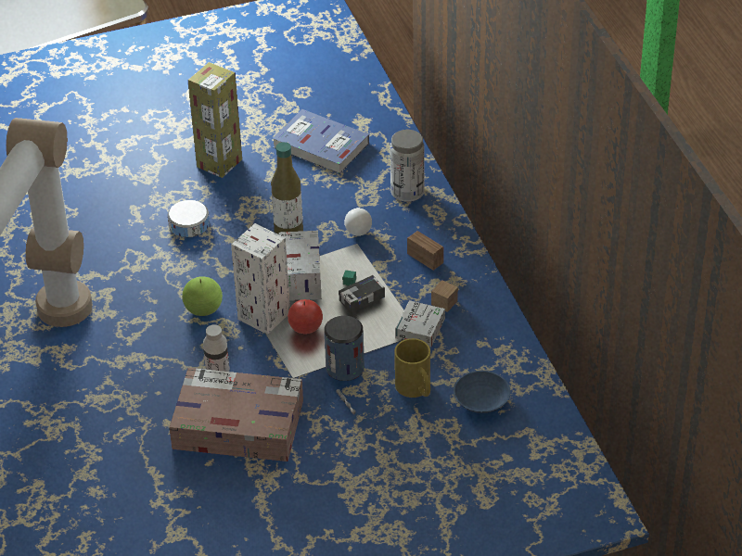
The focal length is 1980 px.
(1) Is distance camera to the bowl @ (481,391) smaller than 7.5 ft? Answer yes or no.
Solution: No
(2) Is distance camera to the box @ (420,322) smaller than 9 ft? Answer yes or no.
Solution: No
(3) Is distance camera to the can @ (188,219) smaller than 23 ft? Answer yes or no.
Solution: Yes
(4) Is distance camera to the spot at (55,215) smaller than 20 ft? Answer yes or no.
Solution: Yes
(5) Is distance camera to the mug @ (413,368) smaller than 7 ft? Answer yes or no.
Solution: No
